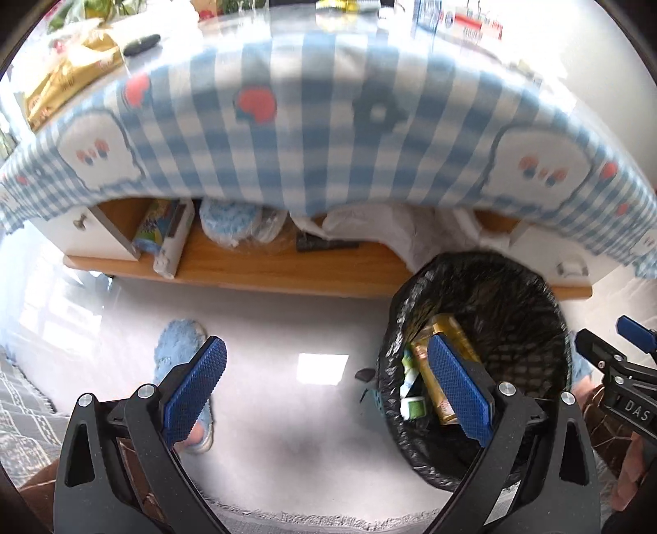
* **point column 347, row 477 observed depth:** 34.9 cm.
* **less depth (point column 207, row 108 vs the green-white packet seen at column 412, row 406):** Point column 207, row 108.
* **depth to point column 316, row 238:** 35.7 cm.
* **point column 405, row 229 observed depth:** 29.0 cm.
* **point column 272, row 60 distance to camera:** 8.6 cm.
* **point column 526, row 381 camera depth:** 25.7 cm.
